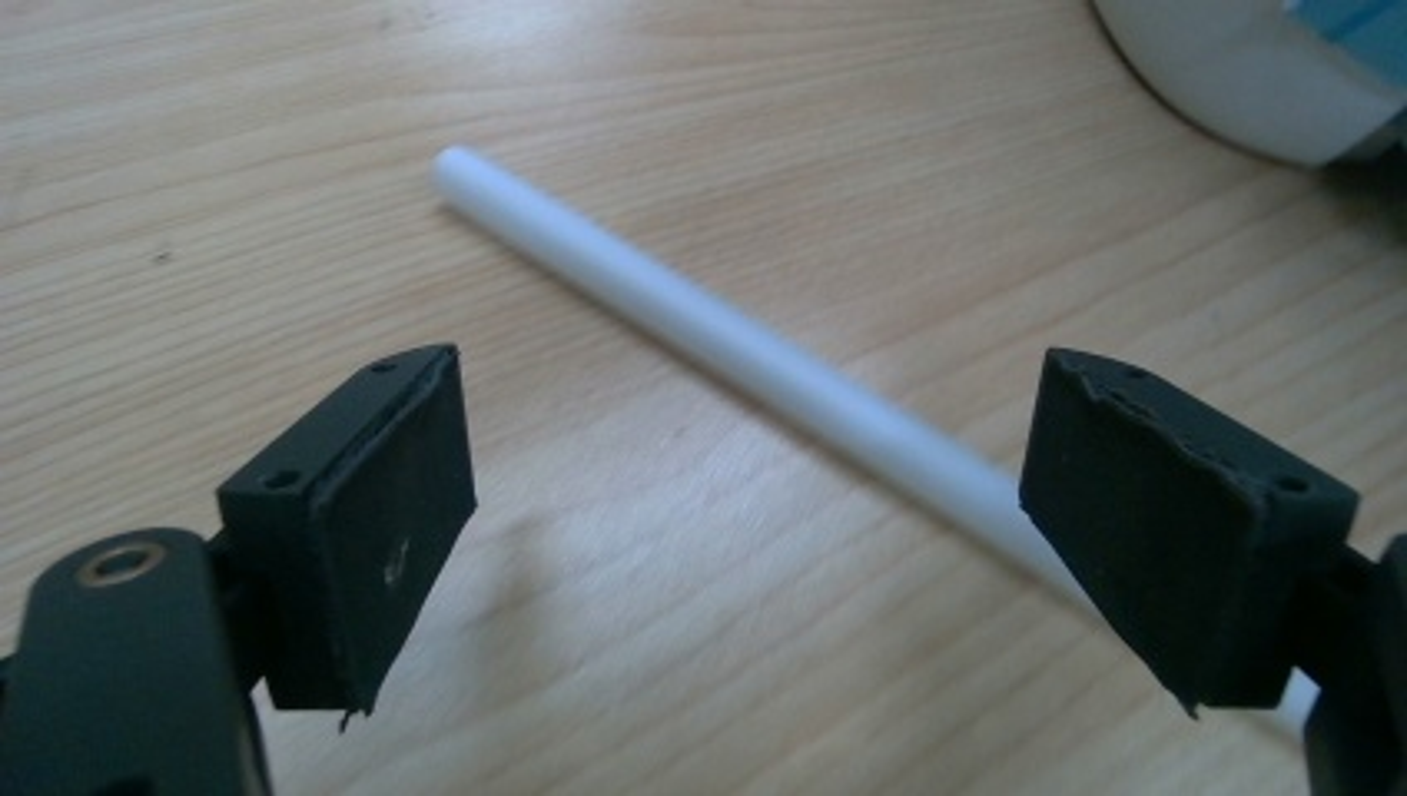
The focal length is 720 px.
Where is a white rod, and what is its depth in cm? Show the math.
Position in the image: (907, 452)
Edges: (753, 400), (788, 344)
Apparent size = sqrt((788 - 753)**2 + (400 - 344)**2) = 66 px
Real size ~ 1.3 cm
Distance from the camera = focal length * real size / apparent size = 720 * 1.3 / 66 = 14.2 cm
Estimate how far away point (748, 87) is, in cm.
17.7
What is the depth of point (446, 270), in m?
0.148
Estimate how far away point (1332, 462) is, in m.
0.141
